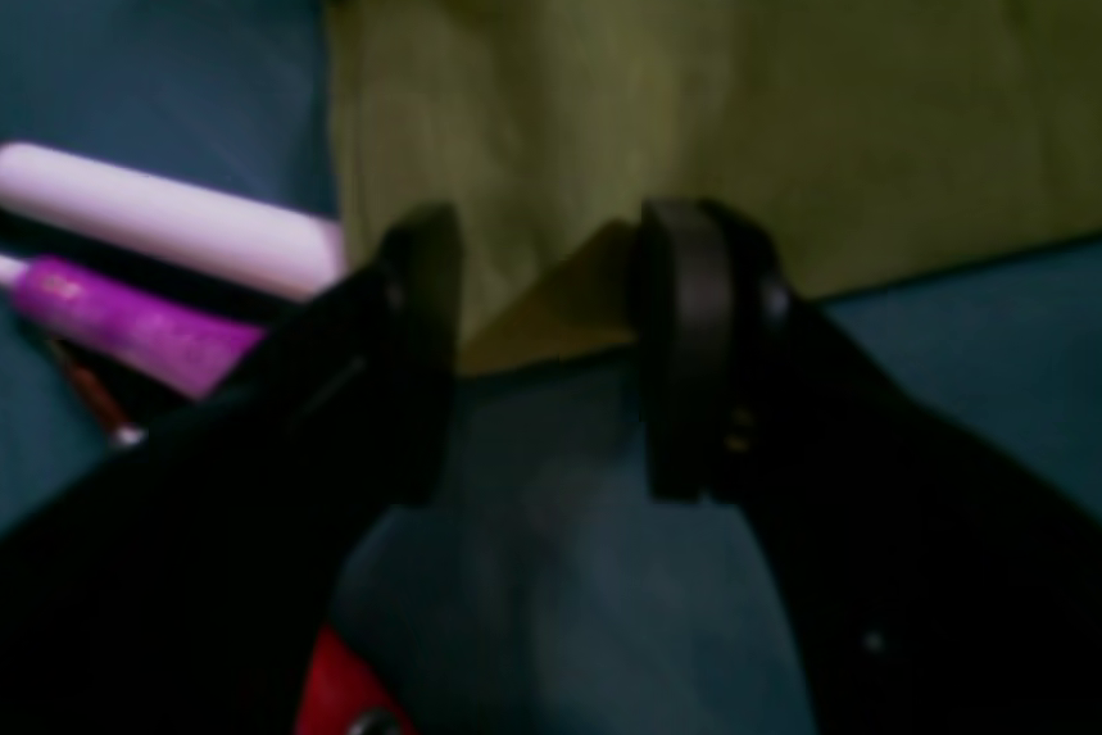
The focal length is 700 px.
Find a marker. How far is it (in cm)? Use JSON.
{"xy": [266, 246], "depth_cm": 13.2}
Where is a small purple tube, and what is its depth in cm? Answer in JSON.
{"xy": [175, 343], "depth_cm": 14.1}
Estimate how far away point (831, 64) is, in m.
0.114
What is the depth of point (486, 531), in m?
0.136
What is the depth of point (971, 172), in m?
0.107
